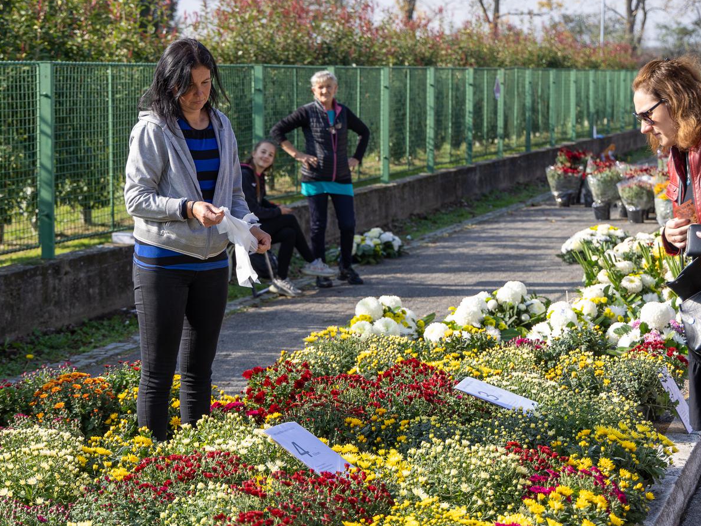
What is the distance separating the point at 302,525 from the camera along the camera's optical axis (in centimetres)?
325

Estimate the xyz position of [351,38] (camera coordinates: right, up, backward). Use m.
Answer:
(0.02, 3.42, -16.63)

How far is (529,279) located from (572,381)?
16.4ft

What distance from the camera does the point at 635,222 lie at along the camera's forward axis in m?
14.0

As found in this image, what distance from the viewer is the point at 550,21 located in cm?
3714

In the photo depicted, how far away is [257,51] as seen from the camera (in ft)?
46.6

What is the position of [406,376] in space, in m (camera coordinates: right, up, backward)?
(0.27, -0.54, -5.20)

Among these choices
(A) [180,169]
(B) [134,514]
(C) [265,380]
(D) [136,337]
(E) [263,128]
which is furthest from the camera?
(E) [263,128]

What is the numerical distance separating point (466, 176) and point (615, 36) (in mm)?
61306

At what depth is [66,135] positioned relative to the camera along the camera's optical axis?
8.56m

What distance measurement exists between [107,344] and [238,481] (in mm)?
4012

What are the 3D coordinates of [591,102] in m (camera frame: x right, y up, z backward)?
(6.11, 4.05, -27.58)

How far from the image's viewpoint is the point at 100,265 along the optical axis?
27.8 ft

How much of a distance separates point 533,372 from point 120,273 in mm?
4300

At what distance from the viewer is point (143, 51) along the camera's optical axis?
1117 cm

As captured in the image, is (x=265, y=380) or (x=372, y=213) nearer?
(x=265, y=380)

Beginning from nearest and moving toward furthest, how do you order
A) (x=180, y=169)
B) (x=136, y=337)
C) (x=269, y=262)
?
(x=180, y=169)
(x=136, y=337)
(x=269, y=262)

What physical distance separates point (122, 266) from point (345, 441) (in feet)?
14.7

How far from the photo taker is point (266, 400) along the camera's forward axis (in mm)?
5125

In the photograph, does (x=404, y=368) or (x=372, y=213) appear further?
(x=372, y=213)

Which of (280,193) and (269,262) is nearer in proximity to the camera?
(269,262)

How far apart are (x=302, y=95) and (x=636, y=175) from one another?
4.65 metres

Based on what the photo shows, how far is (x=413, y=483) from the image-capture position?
3.76 m
